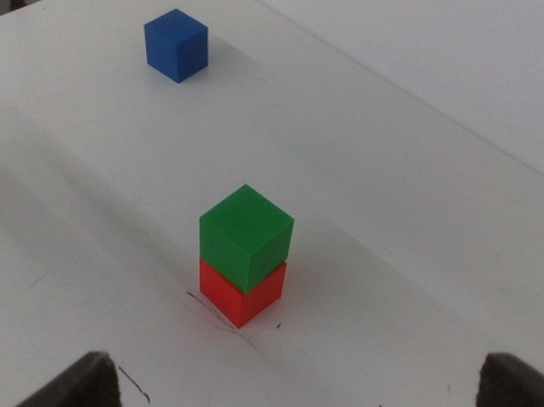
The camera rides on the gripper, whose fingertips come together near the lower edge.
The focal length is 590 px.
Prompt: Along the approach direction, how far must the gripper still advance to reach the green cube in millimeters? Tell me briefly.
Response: About 301 mm.

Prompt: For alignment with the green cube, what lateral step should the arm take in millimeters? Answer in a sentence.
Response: It's 24 mm to the left.

